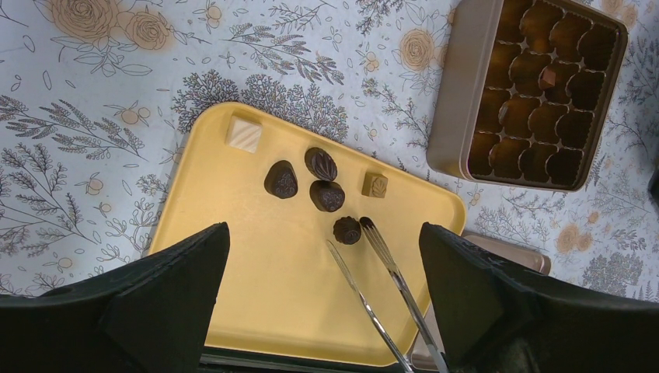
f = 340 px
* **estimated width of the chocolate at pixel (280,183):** 1 inch
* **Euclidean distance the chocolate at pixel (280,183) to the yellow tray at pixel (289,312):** 6 inches
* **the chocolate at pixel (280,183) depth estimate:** 12 inches
